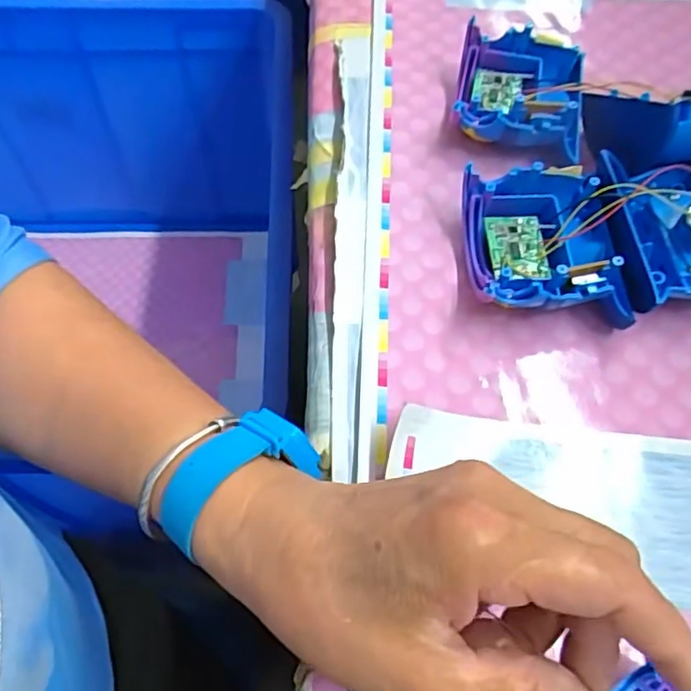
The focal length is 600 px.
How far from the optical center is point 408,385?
0.307 m

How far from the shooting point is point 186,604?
0.426m

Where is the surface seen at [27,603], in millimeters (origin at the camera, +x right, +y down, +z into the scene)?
(-119, 97, 224)

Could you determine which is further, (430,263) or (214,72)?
(214,72)

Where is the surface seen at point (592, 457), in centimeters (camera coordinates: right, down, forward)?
(11.9, 5.4, 29.4)

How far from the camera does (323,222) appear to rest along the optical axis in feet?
1.182

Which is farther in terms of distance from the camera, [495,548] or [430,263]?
[430,263]

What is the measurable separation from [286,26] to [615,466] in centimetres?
52.6

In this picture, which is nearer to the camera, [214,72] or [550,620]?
[550,620]

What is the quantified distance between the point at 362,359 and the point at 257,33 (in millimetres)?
461

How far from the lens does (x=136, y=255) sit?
34.59 inches

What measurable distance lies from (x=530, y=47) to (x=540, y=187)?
0.366 feet

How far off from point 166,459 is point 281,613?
0.258 ft

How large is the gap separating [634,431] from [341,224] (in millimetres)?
189

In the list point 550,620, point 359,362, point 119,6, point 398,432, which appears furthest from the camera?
point 119,6

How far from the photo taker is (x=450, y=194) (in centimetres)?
36.1

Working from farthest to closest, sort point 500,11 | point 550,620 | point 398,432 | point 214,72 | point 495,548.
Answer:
point 214,72
point 500,11
point 398,432
point 550,620
point 495,548

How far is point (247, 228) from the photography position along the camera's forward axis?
889mm

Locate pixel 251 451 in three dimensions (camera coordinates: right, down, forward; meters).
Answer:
(-0.038, 0.042, 0.241)

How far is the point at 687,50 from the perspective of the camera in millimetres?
425

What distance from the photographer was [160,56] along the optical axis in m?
0.651

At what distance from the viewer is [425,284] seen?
33.7 cm

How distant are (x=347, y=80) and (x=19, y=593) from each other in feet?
1.141
